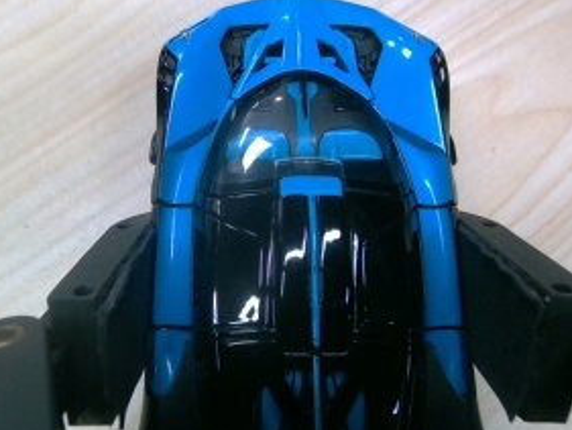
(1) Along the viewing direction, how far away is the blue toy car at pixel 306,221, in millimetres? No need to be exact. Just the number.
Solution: 80
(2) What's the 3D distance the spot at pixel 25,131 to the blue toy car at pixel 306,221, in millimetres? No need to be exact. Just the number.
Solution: 103
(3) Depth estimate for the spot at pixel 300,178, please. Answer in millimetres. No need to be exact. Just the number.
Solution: 83
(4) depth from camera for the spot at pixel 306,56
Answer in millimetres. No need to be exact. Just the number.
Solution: 89
